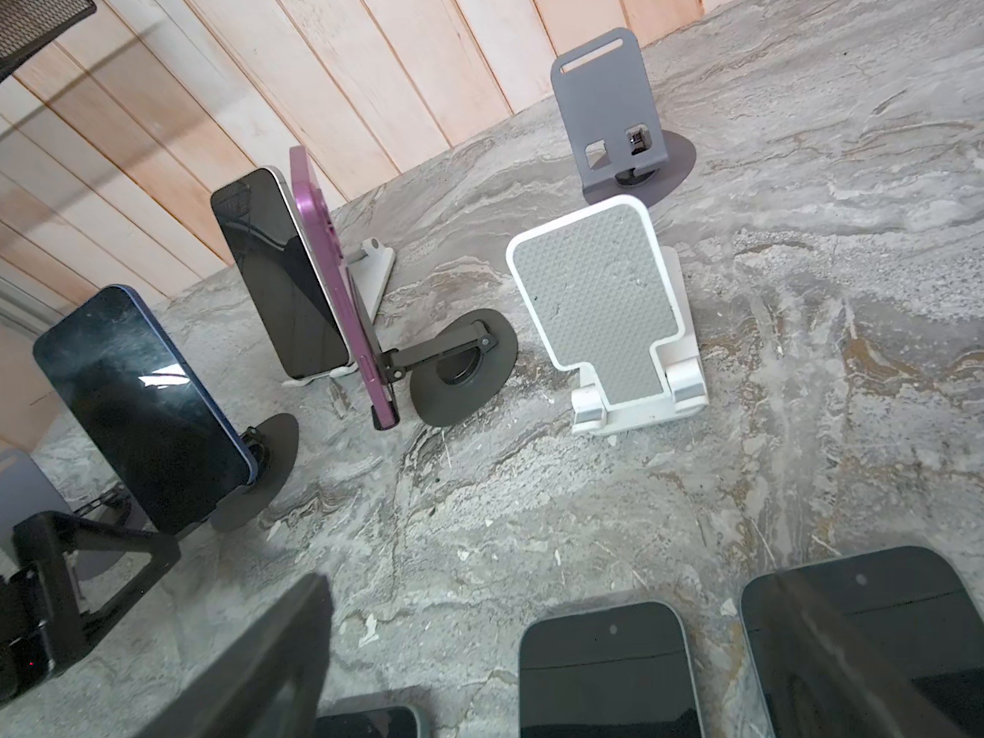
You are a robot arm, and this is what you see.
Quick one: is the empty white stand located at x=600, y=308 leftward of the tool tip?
Nope

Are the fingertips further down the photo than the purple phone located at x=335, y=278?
Yep.

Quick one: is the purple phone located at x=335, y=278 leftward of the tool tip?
Yep

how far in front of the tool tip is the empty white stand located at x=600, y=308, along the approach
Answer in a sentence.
The forward distance from the fingertips along the gripper's pointing direction to the empty white stand located at x=600, y=308 is 14.3 cm.

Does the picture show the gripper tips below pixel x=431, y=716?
Nope.

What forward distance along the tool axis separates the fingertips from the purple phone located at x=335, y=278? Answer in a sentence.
Measured along the approach axis, the fingertips are short of the purple phone located at x=335, y=278 by 16.0 cm.

